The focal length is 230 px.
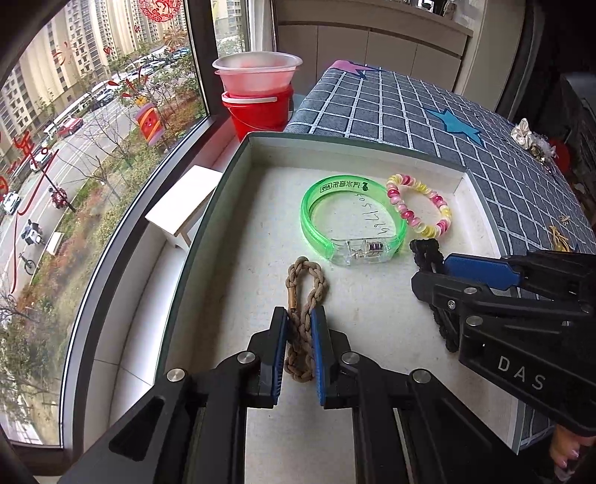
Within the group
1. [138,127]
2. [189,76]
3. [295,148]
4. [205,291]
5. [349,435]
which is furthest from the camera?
[189,76]

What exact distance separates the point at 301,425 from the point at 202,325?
79 millimetres

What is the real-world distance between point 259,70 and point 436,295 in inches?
36.79

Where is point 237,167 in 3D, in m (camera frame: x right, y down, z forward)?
(-0.048, -0.066, 0.160)

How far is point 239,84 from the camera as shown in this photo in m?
0.730

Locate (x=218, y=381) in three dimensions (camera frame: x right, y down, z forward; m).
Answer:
(-0.028, 0.042, 0.065)

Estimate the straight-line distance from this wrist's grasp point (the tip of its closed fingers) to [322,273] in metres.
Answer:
0.028

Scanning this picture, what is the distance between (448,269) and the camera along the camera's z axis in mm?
140

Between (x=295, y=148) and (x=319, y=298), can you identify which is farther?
(x=295, y=148)

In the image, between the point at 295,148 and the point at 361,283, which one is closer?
the point at 361,283

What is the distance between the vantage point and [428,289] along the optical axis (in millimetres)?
119

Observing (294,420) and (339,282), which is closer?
(294,420)

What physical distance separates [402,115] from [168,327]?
1.226ft

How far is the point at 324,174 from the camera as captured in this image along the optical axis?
191mm

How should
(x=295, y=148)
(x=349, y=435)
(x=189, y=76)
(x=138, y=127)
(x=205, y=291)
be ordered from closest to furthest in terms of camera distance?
(x=349, y=435)
(x=205, y=291)
(x=295, y=148)
(x=138, y=127)
(x=189, y=76)

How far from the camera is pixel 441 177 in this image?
176mm

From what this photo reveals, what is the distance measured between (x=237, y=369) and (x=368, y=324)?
0.083m

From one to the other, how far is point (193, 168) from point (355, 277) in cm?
81.3

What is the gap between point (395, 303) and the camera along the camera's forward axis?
0.133 metres

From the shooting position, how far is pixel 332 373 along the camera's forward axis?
0.241 feet

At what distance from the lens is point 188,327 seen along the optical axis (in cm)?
10.8

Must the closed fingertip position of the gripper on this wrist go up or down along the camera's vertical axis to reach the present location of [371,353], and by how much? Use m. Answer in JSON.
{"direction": "down", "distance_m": 0.021}

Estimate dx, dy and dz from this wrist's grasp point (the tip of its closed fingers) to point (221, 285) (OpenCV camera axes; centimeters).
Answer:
(-4.9, -1.5, 0.6)

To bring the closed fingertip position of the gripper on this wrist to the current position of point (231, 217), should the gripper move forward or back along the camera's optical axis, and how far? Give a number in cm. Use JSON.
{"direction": "forward", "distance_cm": 2.5}

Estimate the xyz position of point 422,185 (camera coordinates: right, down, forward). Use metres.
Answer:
(0.108, -0.061, 0.178)

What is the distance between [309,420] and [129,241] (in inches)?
30.82

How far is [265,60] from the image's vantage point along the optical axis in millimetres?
825
